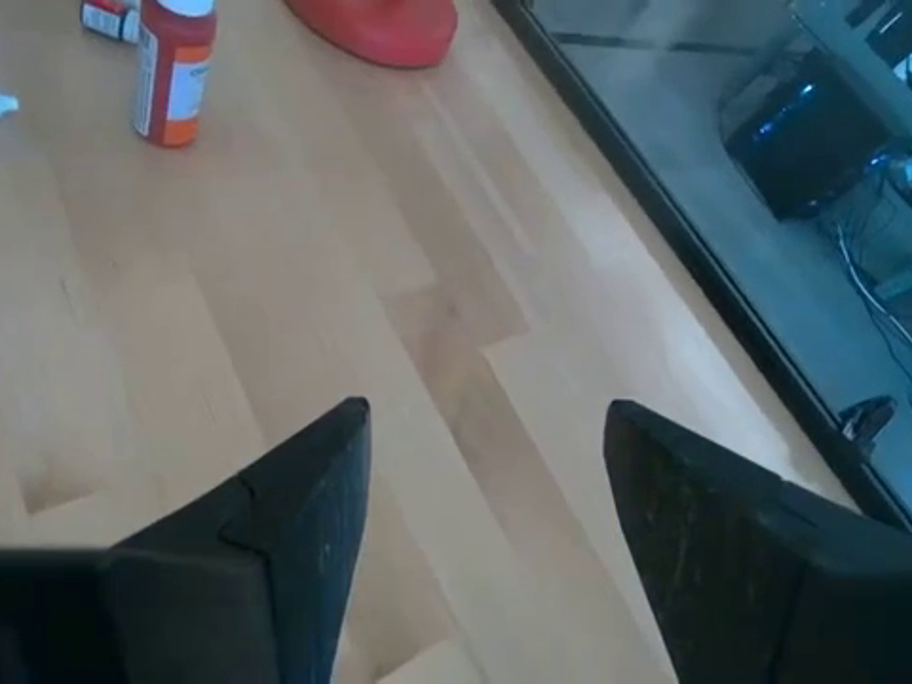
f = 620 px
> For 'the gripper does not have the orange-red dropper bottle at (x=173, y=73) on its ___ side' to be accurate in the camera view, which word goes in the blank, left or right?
Right
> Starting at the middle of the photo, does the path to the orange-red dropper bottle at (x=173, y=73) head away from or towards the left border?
Towards
